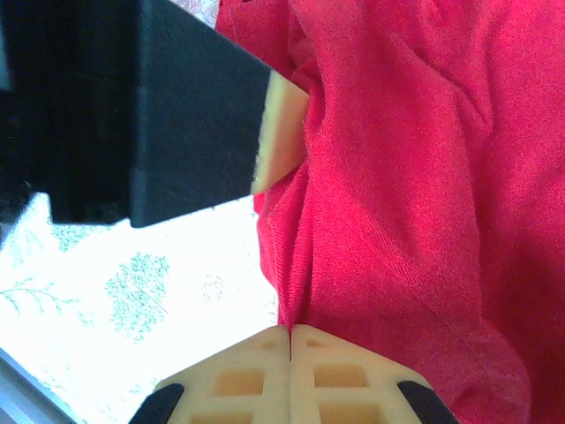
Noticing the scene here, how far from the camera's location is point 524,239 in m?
0.13

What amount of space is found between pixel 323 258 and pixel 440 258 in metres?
0.04

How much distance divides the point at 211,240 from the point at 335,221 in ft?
0.47

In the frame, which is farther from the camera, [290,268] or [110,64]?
[290,268]

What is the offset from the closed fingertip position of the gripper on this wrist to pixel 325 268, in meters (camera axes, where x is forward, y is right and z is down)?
(0.013, 0.011, -0.018)

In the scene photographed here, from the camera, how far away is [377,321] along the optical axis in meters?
0.11

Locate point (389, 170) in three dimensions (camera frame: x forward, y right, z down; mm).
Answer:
(112, 34, -13)

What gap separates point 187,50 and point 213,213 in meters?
0.17

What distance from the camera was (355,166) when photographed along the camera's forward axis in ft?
0.34

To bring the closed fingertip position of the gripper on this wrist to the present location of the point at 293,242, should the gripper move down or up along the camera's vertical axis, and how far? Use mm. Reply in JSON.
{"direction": "up", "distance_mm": 26}

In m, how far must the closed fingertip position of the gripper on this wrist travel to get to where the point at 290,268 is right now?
0.02

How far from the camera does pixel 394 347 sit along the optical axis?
0.11 m

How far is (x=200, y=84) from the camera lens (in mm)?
82

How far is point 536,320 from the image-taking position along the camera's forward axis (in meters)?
0.13

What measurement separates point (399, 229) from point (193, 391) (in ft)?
0.24

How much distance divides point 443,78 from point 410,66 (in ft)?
0.04

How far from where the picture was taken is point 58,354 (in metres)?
0.25

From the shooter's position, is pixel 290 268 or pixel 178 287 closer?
pixel 290 268

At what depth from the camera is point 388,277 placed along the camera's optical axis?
104 millimetres

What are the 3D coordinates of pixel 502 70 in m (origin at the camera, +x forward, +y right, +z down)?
(0.133, 0.085, -0.055)

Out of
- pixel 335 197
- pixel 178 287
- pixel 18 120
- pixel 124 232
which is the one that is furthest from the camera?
pixel 124 232

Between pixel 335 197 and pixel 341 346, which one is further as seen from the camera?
pixel 335 197

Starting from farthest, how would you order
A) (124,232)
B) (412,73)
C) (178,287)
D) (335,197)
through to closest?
(124,232) → (178,287) → (412,73) → (335,197)

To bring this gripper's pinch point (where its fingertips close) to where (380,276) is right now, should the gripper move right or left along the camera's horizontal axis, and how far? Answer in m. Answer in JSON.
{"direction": "right", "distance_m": 0.028}

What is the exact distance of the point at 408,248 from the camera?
0.341 feet

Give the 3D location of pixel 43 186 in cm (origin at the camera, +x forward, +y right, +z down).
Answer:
(8.7, -6.2, -0.6)
